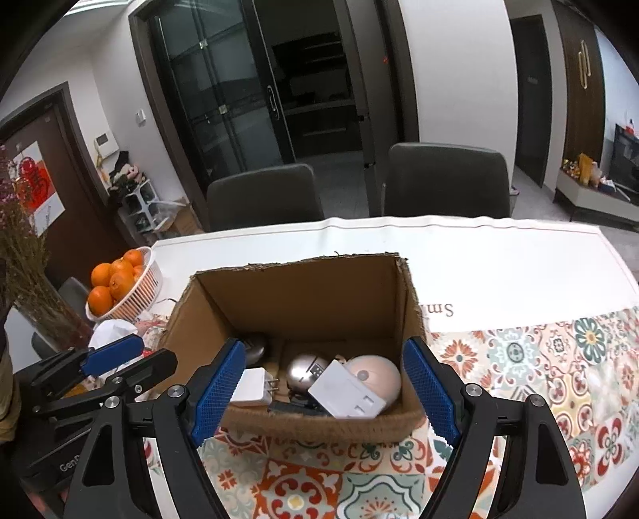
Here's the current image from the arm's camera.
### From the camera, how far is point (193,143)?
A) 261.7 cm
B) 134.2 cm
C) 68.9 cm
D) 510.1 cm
B) 134.2 cm

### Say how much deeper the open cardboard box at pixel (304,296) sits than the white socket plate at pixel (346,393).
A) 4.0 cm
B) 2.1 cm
A) 4.0 cm

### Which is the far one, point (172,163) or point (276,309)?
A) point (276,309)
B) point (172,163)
B) point (172,163)

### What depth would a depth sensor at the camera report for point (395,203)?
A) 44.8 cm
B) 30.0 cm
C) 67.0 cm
C) 67.0 cm

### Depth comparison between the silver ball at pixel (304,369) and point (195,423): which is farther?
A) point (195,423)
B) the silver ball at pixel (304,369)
B) the silver ball at pixel (304,369)

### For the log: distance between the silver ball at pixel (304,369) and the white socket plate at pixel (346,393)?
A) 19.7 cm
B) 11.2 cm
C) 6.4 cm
C) 6.4 cm

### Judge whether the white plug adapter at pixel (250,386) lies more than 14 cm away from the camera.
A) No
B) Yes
B) Yes

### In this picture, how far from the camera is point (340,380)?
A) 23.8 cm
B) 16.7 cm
A) 23.8 cm

